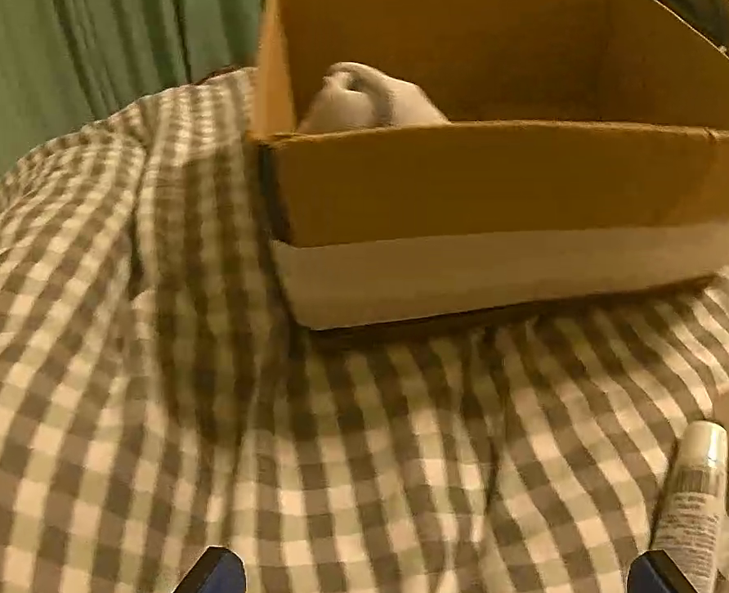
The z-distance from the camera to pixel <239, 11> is 75.7 inches.
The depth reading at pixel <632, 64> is 10.6 inches.
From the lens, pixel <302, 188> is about 5.9 inches away.
